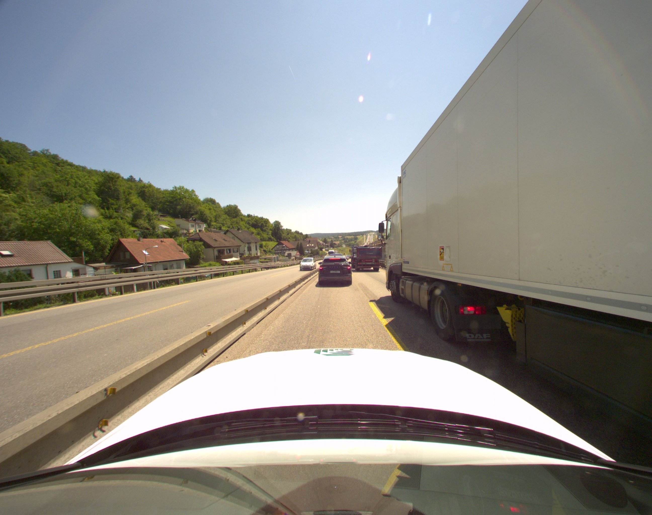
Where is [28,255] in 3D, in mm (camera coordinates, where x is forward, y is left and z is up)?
(31010, 38375, 58)

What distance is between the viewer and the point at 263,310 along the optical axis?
6.45m

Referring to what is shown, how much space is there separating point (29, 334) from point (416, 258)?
8.43 m

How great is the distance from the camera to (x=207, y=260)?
59781 mm

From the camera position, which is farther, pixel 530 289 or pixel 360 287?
pixel 360 287

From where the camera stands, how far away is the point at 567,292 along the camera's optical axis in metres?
2.02

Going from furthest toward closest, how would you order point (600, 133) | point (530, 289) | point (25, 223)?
point (25, 223) → point (530, 289) → point (600, 133)

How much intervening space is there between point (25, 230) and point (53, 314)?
171 ft

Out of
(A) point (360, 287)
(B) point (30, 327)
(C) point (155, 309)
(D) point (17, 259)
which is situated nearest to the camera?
(B) point (30, 327)

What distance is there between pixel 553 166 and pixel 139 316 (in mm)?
8560

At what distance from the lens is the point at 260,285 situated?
13.6 m

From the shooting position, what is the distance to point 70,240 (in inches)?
1582

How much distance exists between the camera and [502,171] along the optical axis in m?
2.73

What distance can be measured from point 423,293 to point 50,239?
2390 inches

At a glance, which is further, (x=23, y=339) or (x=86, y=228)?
(x=86, y=228)

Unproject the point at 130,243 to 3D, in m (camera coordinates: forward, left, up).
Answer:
(44.50, 36.56, 2.25)

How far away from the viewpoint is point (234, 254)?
224ft

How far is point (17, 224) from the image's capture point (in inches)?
1548

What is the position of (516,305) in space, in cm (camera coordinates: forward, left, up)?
(371, -283, -74)

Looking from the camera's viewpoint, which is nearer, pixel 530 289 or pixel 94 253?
pixel 530 289

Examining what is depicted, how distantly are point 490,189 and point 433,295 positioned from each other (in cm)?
236

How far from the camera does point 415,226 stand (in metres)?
5.56

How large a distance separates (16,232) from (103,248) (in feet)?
33.4
